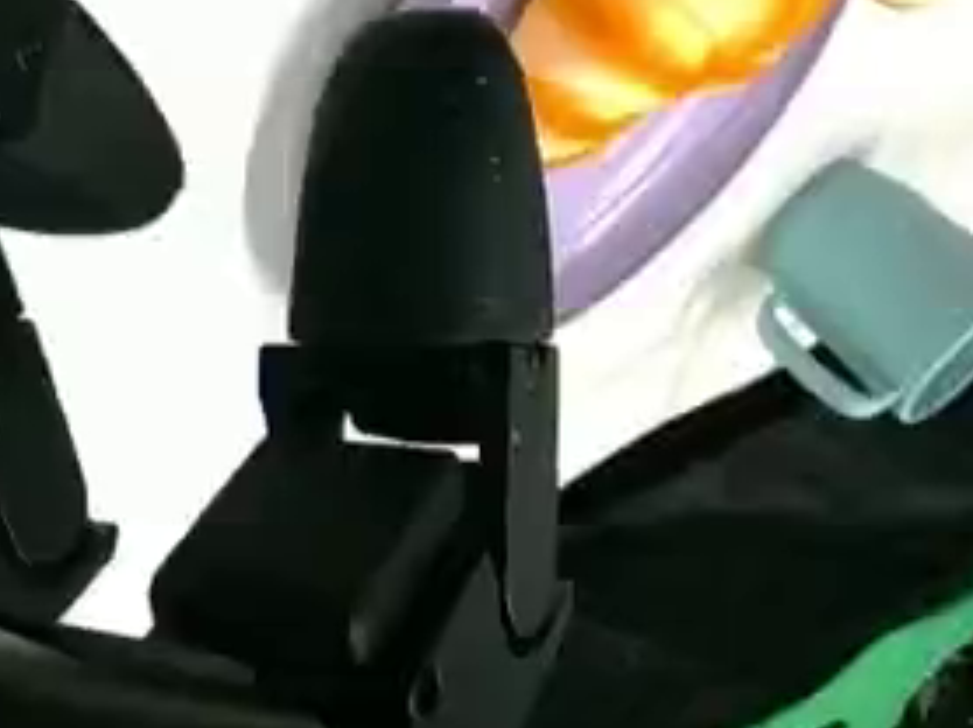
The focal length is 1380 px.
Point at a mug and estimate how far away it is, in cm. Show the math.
Position in the image: (894, 288)
Edges: (809, 390), (942, 213)
Size in pixels = sqrt((942 - 809)**2 + (390 - 213)**2) = 221 px
Real size ~ 9.2 cm
Distance from the camera = focal length * real size / size in pixels = 1380 * 9.2 / 221 = 57.4 cm
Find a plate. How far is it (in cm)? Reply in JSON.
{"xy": [621, 211], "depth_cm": 45.9}
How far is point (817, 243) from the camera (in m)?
0.576
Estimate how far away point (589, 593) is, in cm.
104.5
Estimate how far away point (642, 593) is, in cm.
105.0
